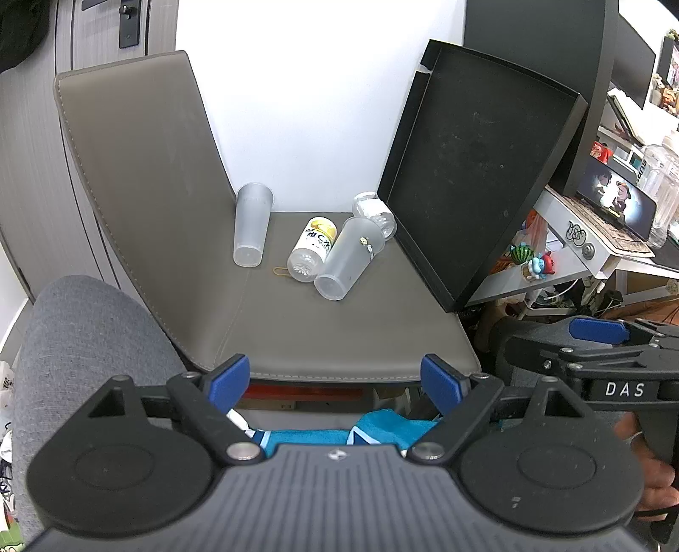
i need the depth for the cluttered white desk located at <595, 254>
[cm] 29.0 centimetres
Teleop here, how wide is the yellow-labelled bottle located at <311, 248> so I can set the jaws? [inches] 2.2 inches
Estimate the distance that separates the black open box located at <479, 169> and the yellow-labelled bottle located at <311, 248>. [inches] 12.5 inches
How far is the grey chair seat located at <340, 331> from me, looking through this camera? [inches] 18.9 inches
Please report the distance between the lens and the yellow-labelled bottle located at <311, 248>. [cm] 53.5 centimetres
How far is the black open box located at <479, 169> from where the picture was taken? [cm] 46.8 centimetres
